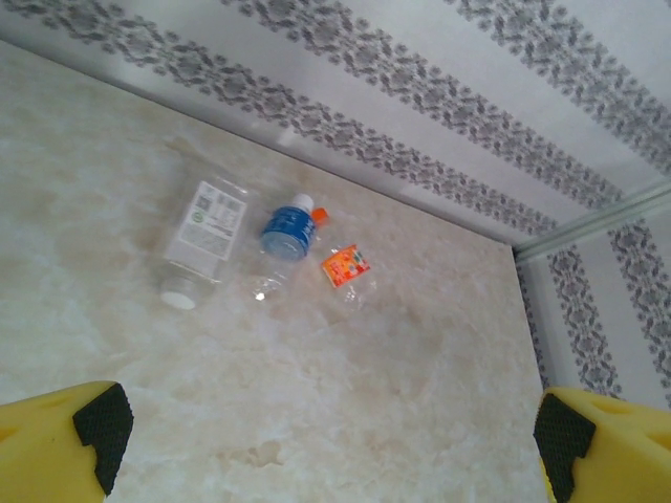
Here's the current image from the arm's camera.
The orange label has a width of 5.5 cm.
